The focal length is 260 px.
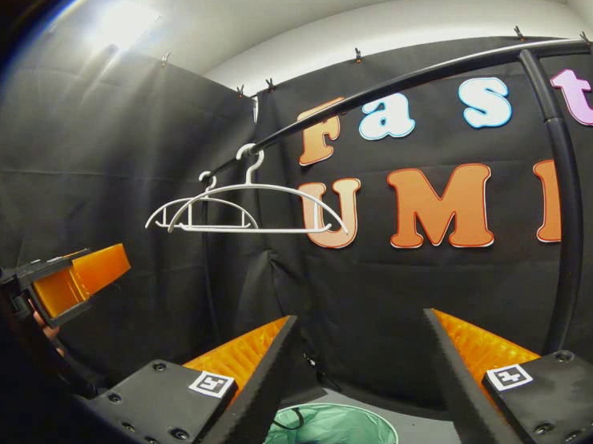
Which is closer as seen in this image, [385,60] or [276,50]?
[385,60]

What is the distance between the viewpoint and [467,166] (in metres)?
0.737

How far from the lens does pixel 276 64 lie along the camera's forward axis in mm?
2133

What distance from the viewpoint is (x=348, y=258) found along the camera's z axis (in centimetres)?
105.5

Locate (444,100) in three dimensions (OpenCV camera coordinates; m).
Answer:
(0.564, -0.555, 0.790)

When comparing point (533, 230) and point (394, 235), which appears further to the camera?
point (394, 235)

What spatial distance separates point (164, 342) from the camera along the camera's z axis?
86.7 cm

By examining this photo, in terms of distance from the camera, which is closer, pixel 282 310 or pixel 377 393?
pixel 377 393

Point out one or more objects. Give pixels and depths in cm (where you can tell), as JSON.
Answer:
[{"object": "green hamper", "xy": [288, 426]}, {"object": "black rail", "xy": [401, 78], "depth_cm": 24.0}]

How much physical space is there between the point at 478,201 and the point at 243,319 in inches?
48.06

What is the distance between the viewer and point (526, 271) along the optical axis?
0.586 metres

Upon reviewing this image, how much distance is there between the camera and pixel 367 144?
1.011m

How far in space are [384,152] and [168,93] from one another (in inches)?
45.41

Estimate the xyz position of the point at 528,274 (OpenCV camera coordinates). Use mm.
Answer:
(749, 221, 580)

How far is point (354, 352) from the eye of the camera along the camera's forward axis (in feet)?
3.374

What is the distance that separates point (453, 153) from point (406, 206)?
294 mm

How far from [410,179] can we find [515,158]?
1.361 ft

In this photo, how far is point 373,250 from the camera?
0.977 m
